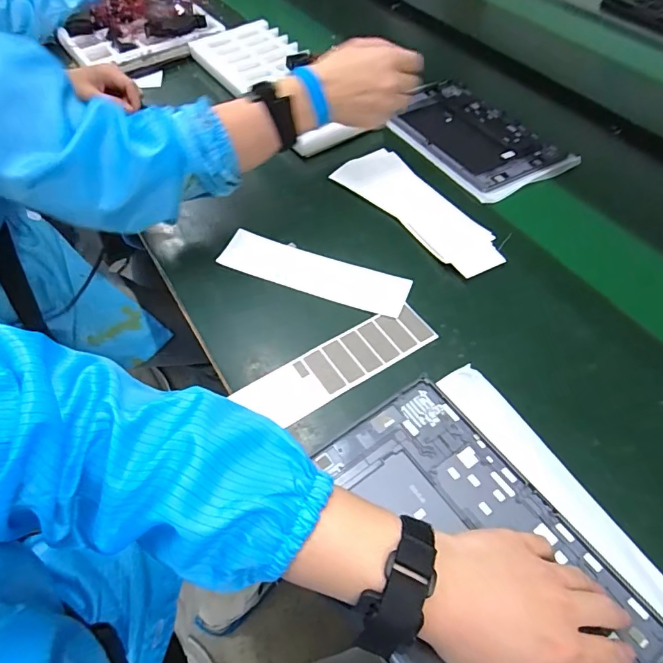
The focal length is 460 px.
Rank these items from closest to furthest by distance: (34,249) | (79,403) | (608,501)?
(79,403) < (608,501) < (34,249)

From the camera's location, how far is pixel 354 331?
0.47m

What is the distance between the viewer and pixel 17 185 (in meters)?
0.41

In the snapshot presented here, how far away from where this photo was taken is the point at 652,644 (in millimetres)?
312

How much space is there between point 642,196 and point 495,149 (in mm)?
256

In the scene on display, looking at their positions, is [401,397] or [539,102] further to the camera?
[539,102]

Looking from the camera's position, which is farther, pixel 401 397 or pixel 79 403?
pixel 401 397

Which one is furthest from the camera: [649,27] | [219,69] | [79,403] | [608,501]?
[649,27]

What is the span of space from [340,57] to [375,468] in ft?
1.40

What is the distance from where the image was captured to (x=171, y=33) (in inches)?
31.77

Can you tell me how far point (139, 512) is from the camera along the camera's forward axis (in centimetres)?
25.4

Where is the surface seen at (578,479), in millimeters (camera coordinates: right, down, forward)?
(204, 122, 379)

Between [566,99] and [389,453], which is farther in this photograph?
[566,99]

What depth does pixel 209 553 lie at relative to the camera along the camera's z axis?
25.3 centimetres

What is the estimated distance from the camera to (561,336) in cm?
46.2

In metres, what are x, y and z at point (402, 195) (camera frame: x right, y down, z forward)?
(0.090, -0.173, 0.583)

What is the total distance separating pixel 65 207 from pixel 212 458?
0.32m

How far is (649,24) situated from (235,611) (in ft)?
4.62

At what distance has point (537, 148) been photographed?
0.67 meters

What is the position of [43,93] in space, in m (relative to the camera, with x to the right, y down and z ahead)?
(-0.250, -0.207, 0.398)

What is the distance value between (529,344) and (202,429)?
34.0 cm

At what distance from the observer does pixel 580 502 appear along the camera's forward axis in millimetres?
361

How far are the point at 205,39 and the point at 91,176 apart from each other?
1.726 ft
